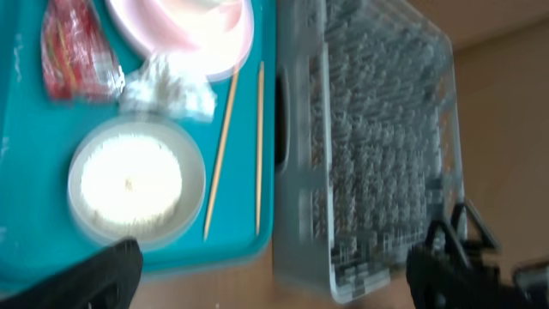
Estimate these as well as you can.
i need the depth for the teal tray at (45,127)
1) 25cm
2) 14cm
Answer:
1
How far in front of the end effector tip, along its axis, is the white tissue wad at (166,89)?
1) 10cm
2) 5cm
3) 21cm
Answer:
3
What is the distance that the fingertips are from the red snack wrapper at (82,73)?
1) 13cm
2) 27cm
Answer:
2
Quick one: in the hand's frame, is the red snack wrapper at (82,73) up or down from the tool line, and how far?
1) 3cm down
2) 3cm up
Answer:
2
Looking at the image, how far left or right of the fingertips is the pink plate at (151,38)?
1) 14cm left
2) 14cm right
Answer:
1
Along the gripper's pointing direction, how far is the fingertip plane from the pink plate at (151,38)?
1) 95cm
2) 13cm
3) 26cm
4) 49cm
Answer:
3
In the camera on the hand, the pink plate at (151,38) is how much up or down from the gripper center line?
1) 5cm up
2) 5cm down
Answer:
1
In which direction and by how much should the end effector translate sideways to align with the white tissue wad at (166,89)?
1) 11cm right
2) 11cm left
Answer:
2
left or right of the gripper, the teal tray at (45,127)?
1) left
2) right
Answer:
1
